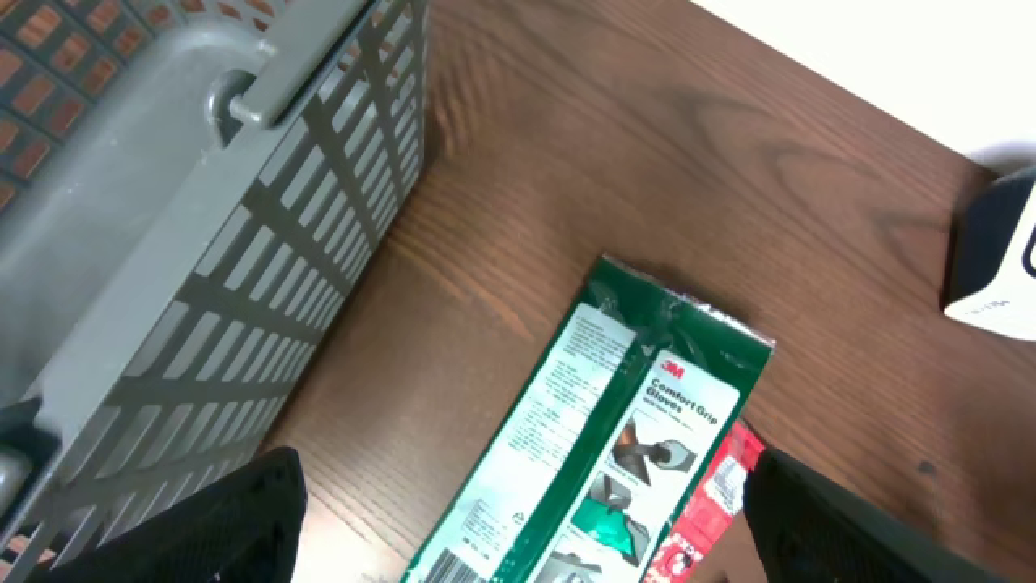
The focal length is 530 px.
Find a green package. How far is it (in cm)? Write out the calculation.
Position in the image: (562, 510)
Opposite edges: (509, 412), (677, 516)
Span in the image = √((677 - 509)² + (516 - 412)²) = 198 px
Real span ≈ 13.3 cm
Depth = focal length × real span / span in the image = 530 × 13.3 / 198 = 35.6 cm
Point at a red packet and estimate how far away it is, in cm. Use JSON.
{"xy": [714, 504], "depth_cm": 35.9}
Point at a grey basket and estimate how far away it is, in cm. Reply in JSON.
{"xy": [253, 195], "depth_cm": 17.6}
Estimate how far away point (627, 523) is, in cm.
34.1
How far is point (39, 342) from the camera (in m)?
0.360
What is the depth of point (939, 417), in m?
0.420
